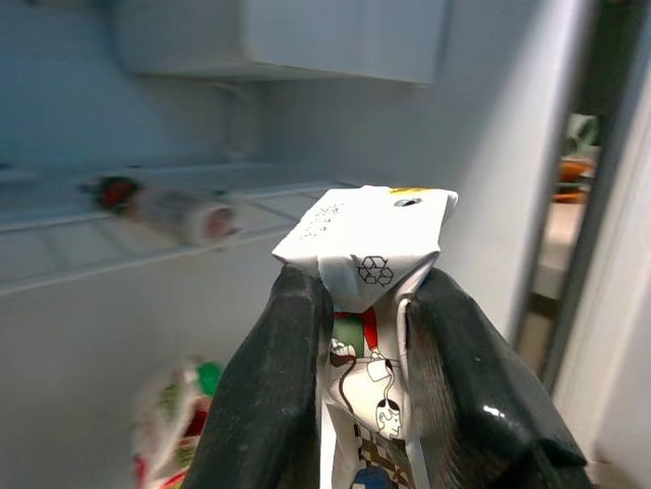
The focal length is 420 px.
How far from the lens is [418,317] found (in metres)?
0.075

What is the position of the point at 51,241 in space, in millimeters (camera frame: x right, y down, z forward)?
(-164, -1, 240)

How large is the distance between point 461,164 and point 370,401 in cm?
29.2

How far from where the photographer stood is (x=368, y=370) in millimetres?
95

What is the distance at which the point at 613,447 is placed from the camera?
305 millimetres

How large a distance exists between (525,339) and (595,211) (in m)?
0.124

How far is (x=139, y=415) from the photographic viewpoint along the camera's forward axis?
0.283 metres

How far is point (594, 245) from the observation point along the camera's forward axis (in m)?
0.295

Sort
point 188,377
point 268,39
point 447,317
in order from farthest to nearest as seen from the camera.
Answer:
point 188,377, point 268,39, point 447,317

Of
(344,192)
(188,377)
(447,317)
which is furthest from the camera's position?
(188,377)

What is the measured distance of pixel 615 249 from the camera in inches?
11.24

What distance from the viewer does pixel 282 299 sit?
76 millimetres

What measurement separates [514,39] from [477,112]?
0.183 feet

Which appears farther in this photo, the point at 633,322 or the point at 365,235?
the point at 633,322

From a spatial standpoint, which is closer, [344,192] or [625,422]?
[344,192]

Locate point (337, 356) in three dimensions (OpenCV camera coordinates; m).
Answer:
(0.001, 0.026, 0.096)

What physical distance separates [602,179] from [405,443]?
0.905 ft

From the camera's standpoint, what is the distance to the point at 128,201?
0.881 feet

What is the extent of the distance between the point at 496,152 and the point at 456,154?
3.5 centimetres

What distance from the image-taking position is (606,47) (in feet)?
0.892

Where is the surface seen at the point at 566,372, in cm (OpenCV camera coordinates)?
(18.6, 10.2, 32.6)

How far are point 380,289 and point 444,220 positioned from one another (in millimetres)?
23

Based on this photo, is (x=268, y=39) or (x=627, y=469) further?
(x=627, y=469)
